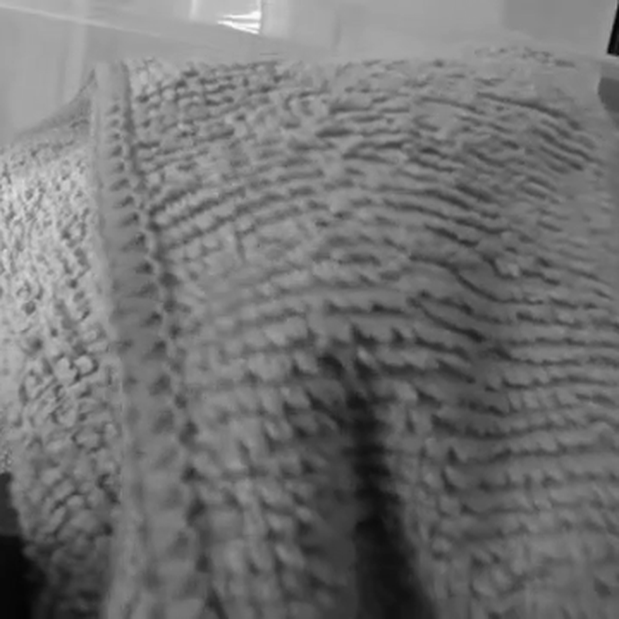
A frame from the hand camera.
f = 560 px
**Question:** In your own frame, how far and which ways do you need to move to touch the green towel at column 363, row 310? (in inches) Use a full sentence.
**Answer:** To land the fingertips on the green towel at column 363, row 310, translate the gripper 0.0 in right, 1.4 in up and 1.7 in back.

